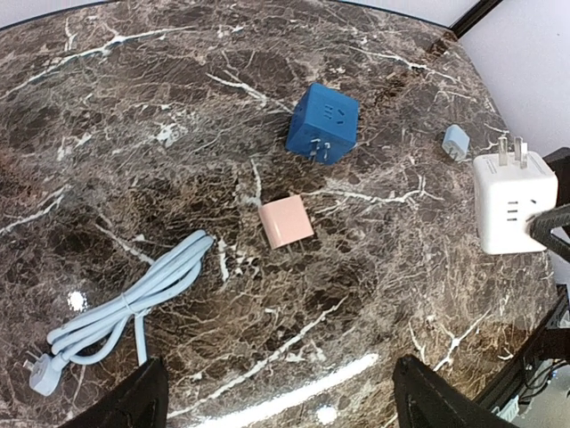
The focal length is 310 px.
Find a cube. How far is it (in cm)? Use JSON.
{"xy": [323, 129], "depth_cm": 29.0}
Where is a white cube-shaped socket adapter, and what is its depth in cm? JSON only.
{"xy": [515, 183], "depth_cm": 15.2}
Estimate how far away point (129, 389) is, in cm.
6.8
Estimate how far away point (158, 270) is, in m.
0.223
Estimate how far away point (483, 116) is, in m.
0.518
